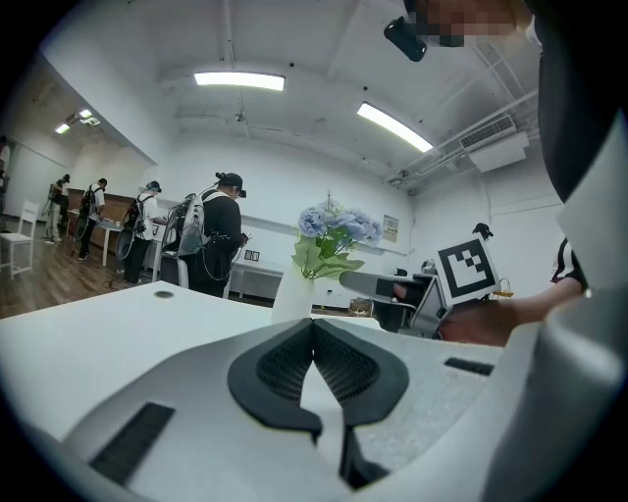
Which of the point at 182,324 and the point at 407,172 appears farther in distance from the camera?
the point at 407,172

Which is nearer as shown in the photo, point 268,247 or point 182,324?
point 182,324

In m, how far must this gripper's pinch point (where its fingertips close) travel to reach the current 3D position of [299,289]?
0.138

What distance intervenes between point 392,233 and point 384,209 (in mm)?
578

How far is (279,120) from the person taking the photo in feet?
6.970

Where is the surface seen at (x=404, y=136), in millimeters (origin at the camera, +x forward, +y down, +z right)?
(1521, -1517, 1243)

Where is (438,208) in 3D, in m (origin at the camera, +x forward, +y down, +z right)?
(2.507, -0.857, 2.635)

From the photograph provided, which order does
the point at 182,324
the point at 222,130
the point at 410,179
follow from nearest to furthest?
the point at 182,324 → the point at 222,130 → the point at 410,179

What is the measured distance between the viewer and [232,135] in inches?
92.30

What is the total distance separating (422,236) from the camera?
9.247ft

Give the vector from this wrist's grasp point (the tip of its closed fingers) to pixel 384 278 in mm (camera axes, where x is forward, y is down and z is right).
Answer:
(70, -14, 85)

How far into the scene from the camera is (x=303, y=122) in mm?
2143

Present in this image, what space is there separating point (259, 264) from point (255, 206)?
113.1 centimetres

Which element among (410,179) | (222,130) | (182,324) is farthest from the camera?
(410,179)

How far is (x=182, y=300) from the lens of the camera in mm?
363

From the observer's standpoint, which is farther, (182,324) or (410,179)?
(410,179)

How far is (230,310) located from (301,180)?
2701mm

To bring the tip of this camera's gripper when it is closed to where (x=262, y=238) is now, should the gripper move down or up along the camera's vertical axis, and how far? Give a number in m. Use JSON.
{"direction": "up", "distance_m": 0.242}

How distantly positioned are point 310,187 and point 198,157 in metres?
2.337

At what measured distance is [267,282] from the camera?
2.609 m

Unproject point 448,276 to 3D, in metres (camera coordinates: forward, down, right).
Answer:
(0.121, 0.028, 0.141)

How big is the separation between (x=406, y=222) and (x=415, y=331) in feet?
12.258

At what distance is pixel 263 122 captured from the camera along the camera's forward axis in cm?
215.8

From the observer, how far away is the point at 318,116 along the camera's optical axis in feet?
6.540

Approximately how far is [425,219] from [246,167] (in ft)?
12.649

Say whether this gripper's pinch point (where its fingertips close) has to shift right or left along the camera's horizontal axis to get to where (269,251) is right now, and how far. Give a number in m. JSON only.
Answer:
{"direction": "left", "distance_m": 0.786}

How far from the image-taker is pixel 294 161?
2635 millimetres
